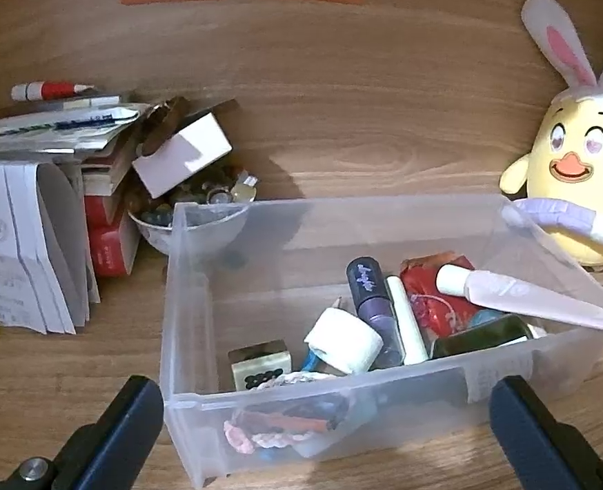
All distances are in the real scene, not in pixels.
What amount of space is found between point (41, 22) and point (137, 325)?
0.280 m

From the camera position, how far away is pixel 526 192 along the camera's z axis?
0.434 metres

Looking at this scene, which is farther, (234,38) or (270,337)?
(234,38)

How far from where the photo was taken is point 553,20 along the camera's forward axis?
325mm

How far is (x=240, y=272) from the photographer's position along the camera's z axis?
1.031ft

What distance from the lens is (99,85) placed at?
0.330 m

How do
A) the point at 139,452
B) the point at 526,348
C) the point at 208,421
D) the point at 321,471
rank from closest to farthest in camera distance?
the point at 139,452 < the point at 208,421 < the point at 526,348 < the point at 321,471

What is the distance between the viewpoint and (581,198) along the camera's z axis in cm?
31.7

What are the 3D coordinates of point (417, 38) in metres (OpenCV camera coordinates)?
(0.106, -0.196, 0.355)

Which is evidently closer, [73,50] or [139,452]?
[139,452]

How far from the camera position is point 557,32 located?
330mm

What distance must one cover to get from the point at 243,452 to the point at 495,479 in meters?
0.139

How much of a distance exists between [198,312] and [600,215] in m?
0.328

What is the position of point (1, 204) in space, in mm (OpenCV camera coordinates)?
(-184, -27, 213)

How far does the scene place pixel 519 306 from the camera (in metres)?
0.226

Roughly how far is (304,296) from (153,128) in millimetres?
170

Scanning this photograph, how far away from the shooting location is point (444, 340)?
0.730 feet

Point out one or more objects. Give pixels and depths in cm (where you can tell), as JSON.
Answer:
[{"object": "red packet", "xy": [431, 294], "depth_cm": 29.1}, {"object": "small patterned cube", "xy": [260, 364], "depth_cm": 22.8}, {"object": "black cap", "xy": [370, 294], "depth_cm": 28.5}, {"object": "white cylindrical cap", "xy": [345, 340], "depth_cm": 23.2}, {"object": "clear plastic bin", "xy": [376, 411]}]
